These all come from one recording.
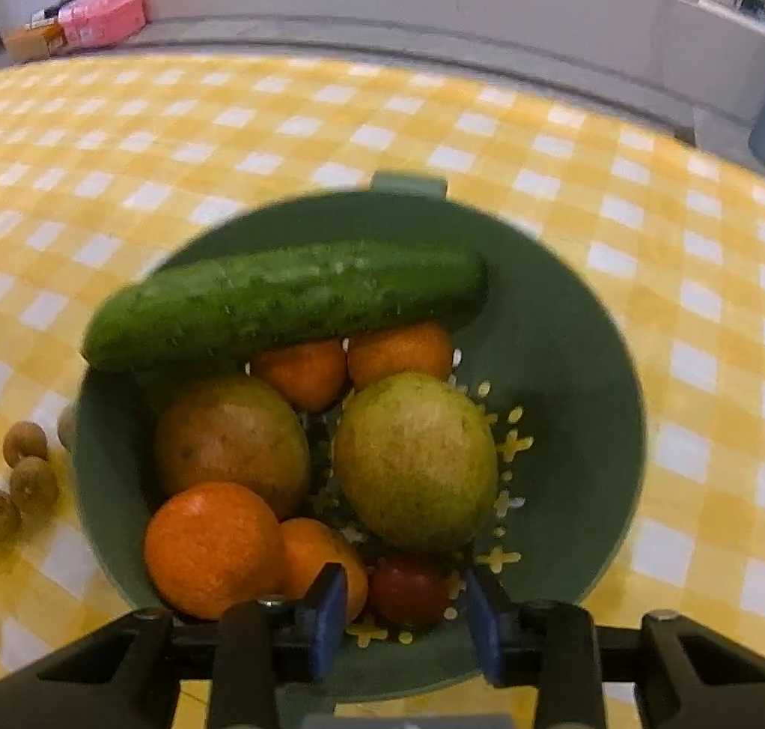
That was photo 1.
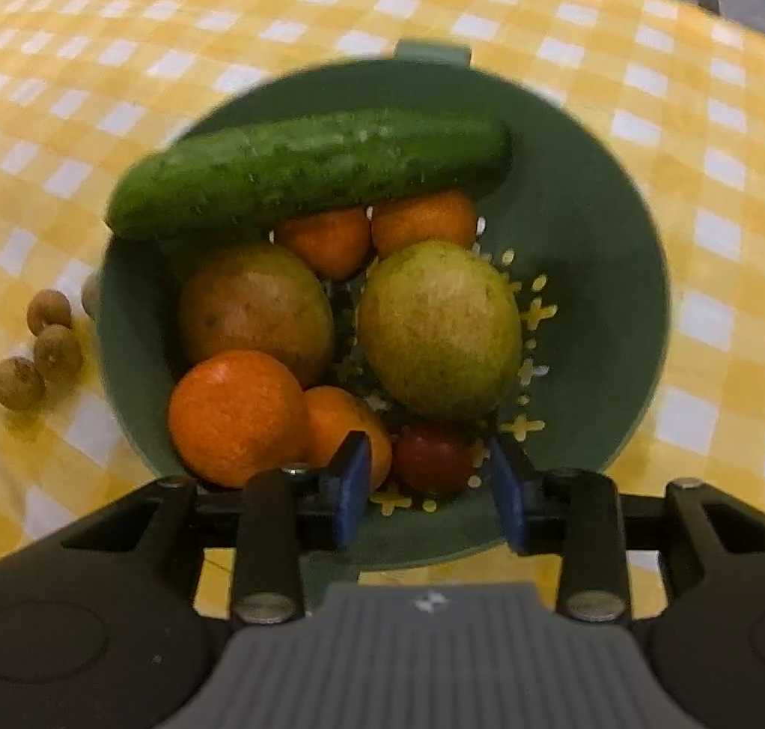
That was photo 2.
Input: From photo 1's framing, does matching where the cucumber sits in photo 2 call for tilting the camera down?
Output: Yes
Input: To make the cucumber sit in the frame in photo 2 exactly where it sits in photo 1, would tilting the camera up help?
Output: Yes
